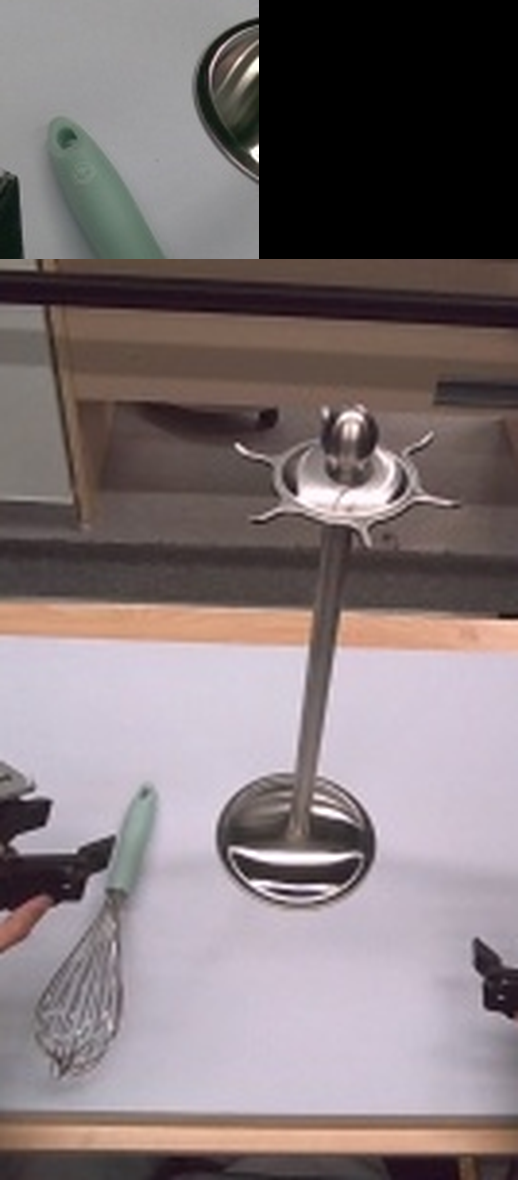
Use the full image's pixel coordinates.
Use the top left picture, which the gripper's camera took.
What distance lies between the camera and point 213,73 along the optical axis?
0.995 ft

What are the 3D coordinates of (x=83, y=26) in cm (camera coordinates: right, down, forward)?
(-2.7, -6.0, 32.4)

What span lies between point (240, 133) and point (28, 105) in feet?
0.357

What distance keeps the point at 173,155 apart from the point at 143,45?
0.261 ft

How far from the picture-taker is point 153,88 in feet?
0.973

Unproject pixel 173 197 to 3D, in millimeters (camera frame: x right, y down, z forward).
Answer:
(20, 32, 251)

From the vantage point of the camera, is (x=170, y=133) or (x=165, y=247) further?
(x=170, y=133)

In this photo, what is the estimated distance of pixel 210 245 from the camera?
23.6 centimetres

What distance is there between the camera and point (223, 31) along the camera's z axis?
333mm

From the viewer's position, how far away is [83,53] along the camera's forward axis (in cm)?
30.9

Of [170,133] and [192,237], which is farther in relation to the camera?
[170,133]

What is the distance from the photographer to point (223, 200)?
0.830ft

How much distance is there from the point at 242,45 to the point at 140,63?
0.201 feet

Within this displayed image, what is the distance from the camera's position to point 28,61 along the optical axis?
30.1cm

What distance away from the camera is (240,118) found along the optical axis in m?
0.282

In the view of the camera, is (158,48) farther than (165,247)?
Yes

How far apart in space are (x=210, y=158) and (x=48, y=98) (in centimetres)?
8.9

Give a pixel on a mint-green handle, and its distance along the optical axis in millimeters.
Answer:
(123,245), 206 millimeters
